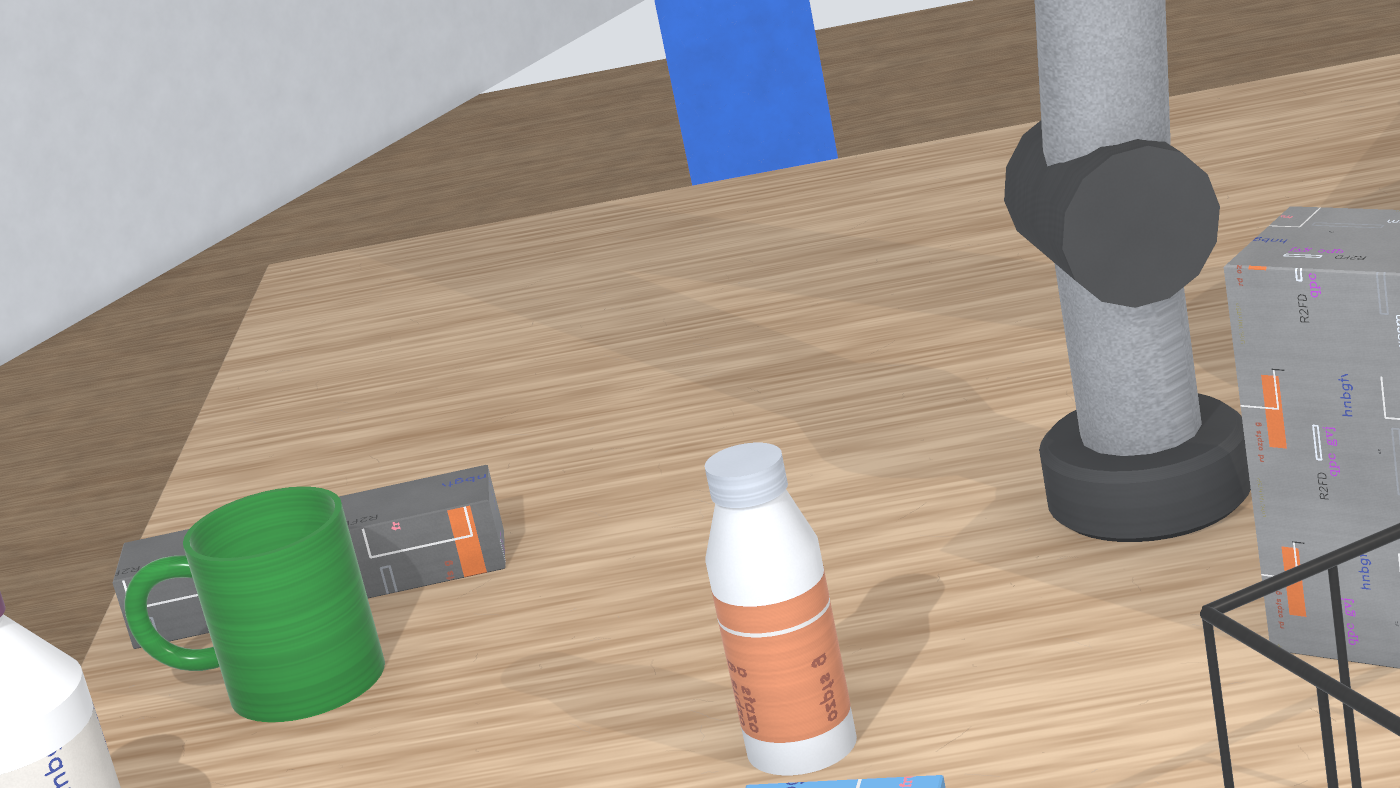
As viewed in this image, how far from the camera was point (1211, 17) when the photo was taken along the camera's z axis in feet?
16.13

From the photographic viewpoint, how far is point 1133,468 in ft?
3.63

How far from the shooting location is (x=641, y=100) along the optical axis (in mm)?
5161

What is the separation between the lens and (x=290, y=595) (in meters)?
1.10

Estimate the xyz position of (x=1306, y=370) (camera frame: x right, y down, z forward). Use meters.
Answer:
(0.227, -0.009, 0.948)

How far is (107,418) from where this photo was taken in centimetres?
404.2

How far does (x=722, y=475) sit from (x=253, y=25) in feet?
13.37

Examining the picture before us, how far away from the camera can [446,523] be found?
1208mm

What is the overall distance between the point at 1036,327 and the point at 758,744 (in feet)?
1.45

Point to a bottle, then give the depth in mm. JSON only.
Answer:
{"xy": [775, 616], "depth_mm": 968}

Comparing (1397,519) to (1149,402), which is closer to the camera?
(1397,519)

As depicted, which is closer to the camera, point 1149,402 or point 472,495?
point 1149,402

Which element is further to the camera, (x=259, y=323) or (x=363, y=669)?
(x=259, y=323)

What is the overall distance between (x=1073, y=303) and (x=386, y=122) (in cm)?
421.5

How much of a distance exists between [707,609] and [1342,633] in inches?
15.12

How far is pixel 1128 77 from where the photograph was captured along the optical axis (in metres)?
1.05

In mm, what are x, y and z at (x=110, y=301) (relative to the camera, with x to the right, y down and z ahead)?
(-1069, -168, 4596)

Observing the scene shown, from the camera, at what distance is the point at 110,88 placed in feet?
14.99
